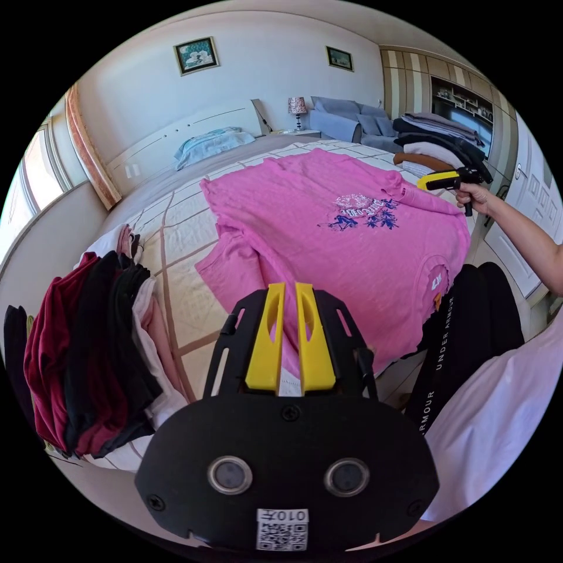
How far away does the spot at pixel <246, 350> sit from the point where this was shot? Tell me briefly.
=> The spot at pixel <246, 350> lies at roughly 2.9 in from the camera.
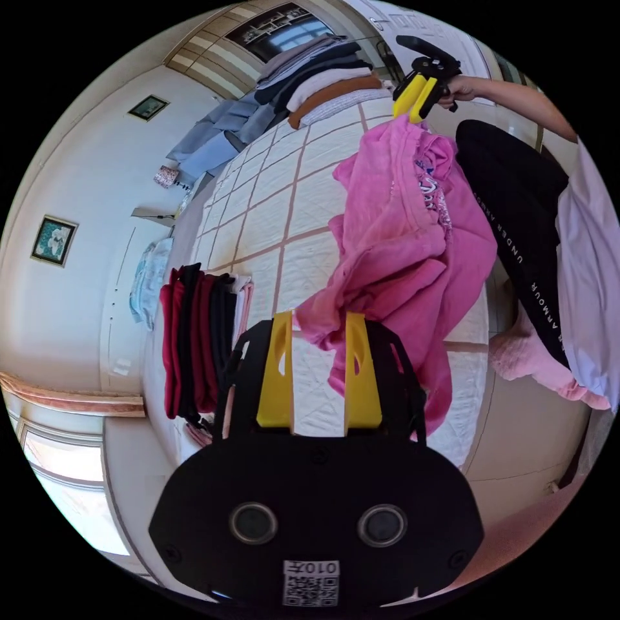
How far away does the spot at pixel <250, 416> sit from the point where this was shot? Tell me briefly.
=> The spot at pixel <250, 416> lies at roughly 2.5 in from the camera.
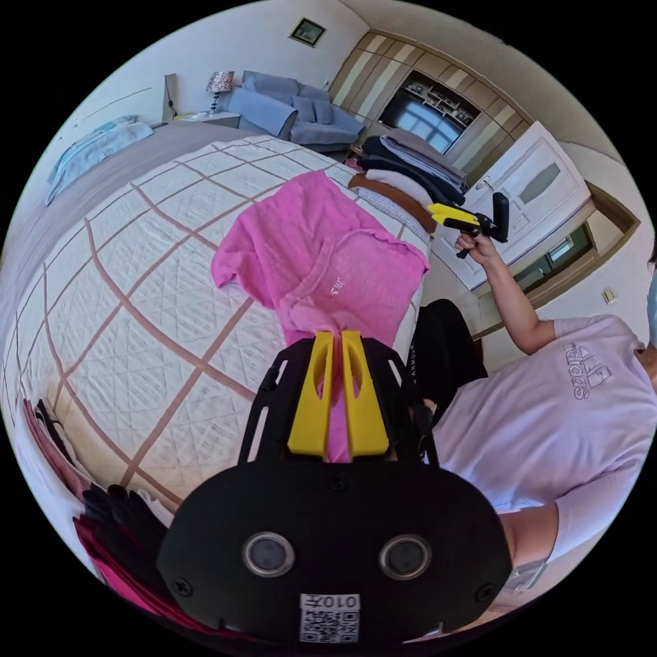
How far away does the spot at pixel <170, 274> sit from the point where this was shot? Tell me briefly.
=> The spot at pixel <170, 274> lies at roughly 10.1 in from the camera.
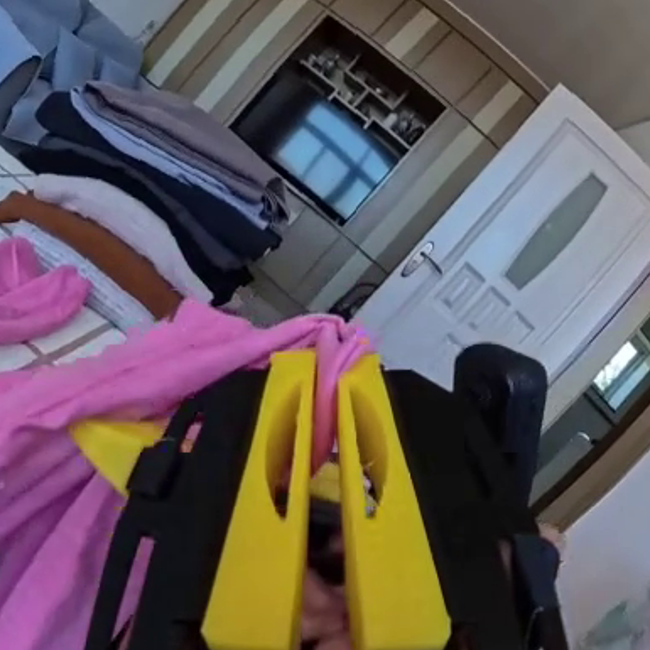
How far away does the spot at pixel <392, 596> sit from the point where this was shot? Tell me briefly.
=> The spot at pixel <392, 596> lies at roughly 2.5 in from the camera.
